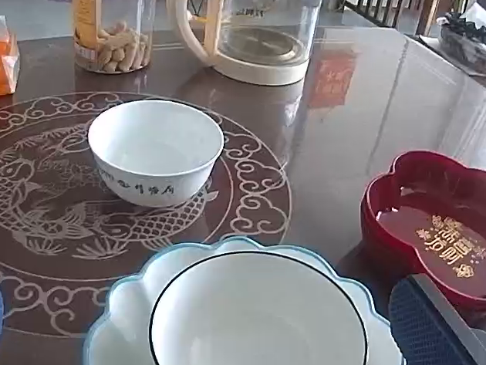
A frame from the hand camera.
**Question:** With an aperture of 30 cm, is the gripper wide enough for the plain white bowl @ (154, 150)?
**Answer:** Yep.

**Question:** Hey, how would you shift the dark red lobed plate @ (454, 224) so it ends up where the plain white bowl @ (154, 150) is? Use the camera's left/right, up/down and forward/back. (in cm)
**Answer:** left 26.5, then up 6.5, then forward 4.7

